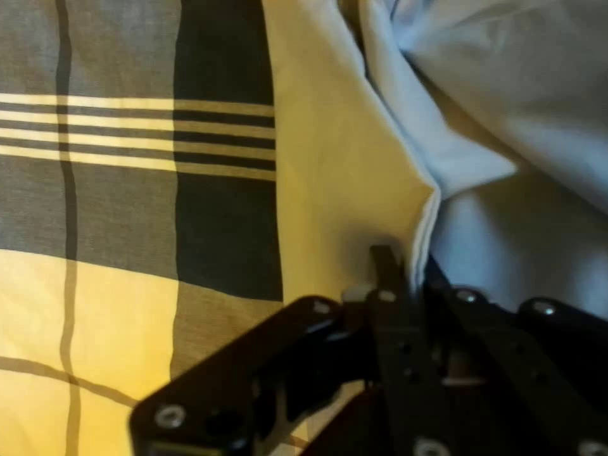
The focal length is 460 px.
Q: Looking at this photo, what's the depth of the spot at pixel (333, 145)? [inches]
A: 7.1 in
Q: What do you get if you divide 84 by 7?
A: 12
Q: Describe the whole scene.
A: A black gripper at the bottom of the view is pinching the edge of a plain, pale cloth. The cloth is folded and rumpled on the right side. On the left lies a plaid fabric in yellow, brown and black with pale stripes.
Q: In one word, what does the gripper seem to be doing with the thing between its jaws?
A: Grasping
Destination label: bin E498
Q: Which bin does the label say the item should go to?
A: Bin E498
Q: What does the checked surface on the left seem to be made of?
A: Woven fabric
